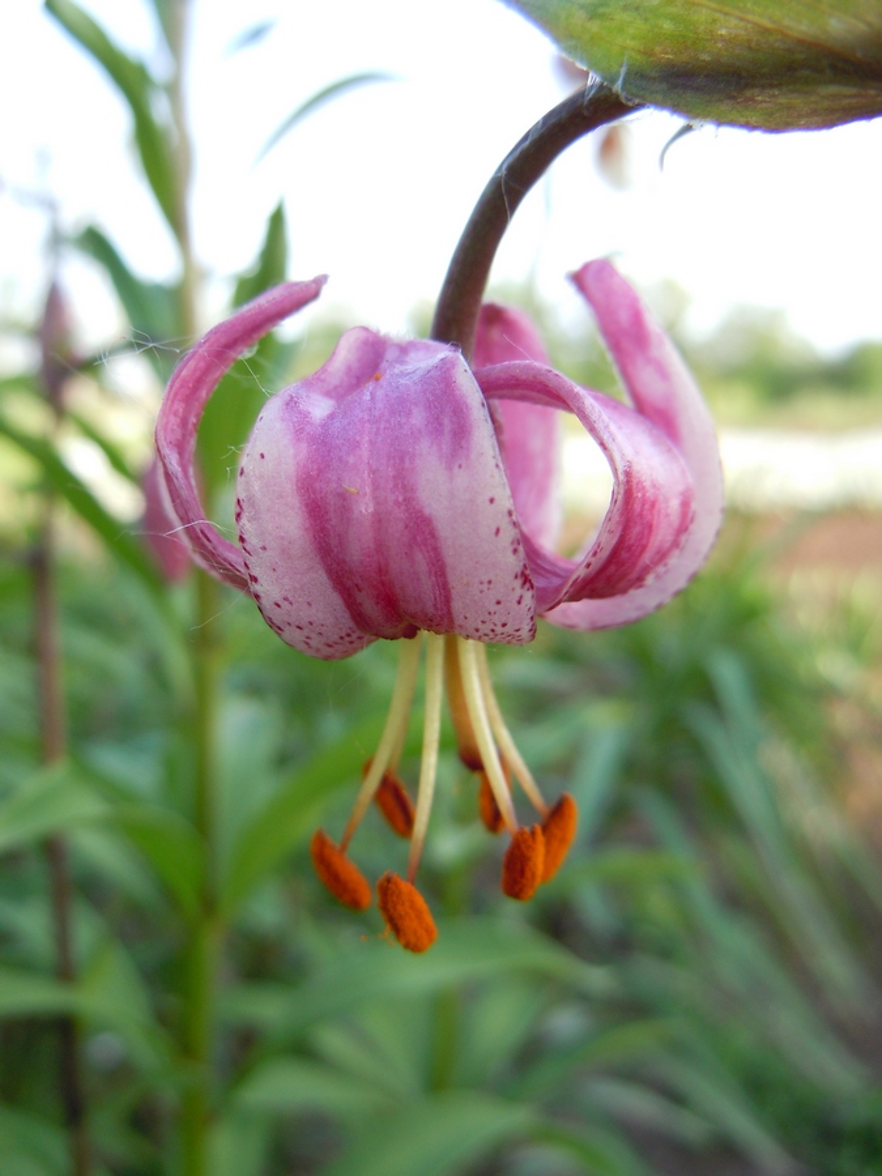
Report the point-to-point distance between the pink lily flower near (450, 533) and the brown stem segment near (508, 200).
A) 0.4 in
B) 0.9 in
C) 0.2 in
D) 0.1 in

B

distance camera the brown stem segment near (508, 200)
A) 3.4 in
B) 6.4 in
C) 1.8 in

A

Need depth of the spot at (680, 81) from the camera.
A) 3.2 in
B) 1.7 in

A

How far from the camera would you say the pink lily flower is?
A) 5.0 in
B) 1.4 in
C) 3.3 in
D) 2.1 in

C

the depth at the spot at (326, 396)?
A) 6.6 in
B) 1.7 in
C) 0.9 in
D) 3.4 in

D

